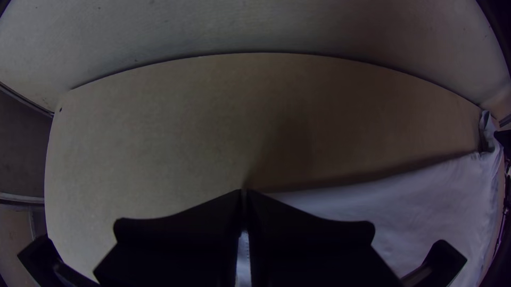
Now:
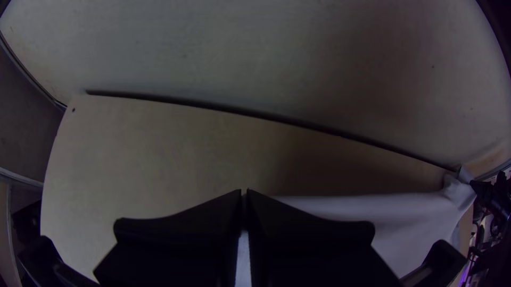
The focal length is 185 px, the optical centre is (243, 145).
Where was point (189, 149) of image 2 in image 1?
[178, 108]
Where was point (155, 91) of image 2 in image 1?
[135, 60]
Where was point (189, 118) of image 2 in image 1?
[175, 74]
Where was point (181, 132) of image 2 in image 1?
[167, 91]
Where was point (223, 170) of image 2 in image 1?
[225, 124]
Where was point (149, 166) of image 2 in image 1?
[134, 141]
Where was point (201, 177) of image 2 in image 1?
[198, 139]
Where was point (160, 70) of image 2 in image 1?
[132, 32]
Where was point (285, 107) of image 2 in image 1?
[290, 36]
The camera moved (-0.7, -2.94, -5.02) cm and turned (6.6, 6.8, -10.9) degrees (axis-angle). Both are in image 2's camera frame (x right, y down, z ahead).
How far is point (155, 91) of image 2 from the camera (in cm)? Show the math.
Match in image 1: (135, 60)
Lens distortion: too large to triangulate
Depth by eye ≈ 21.1 cm
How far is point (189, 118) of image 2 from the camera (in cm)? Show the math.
Match in image 1: (175, 74)
Lens distortion: too large to triangulate
Depth by eye ≈ 19.7 cm
